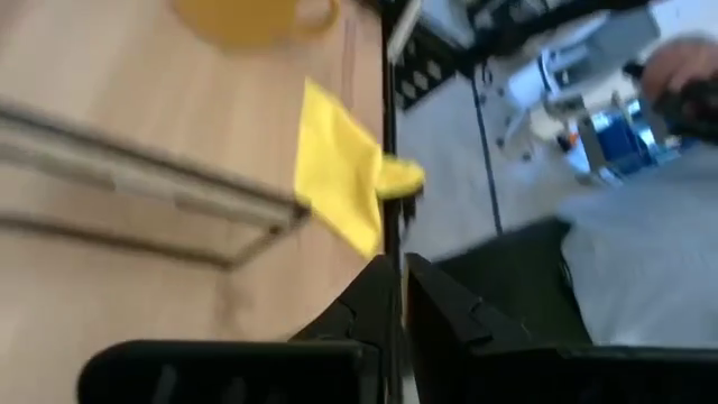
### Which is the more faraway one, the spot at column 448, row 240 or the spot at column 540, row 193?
spot at column 540, row 193

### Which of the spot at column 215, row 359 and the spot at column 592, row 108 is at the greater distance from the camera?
spot at column 592, row 108

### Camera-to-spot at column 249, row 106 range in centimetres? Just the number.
30.7

